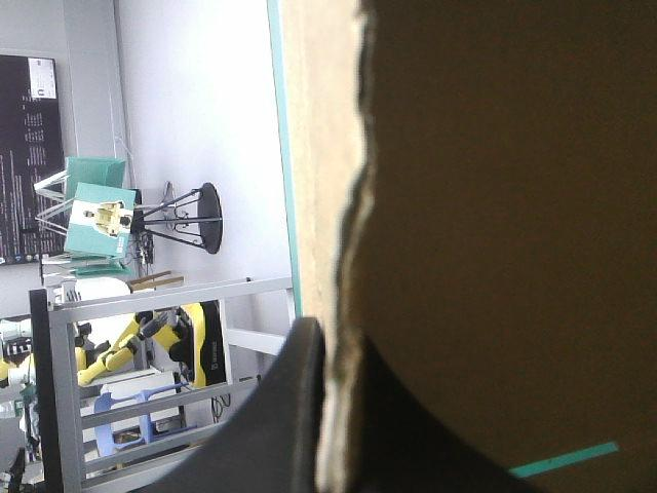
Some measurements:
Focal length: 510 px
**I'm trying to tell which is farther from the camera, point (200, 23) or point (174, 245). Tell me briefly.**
point (174, 245)

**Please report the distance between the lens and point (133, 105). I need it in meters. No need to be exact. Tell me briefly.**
About 4.5 metres.

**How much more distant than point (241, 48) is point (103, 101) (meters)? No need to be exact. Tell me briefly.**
About 1.6 metres further away.

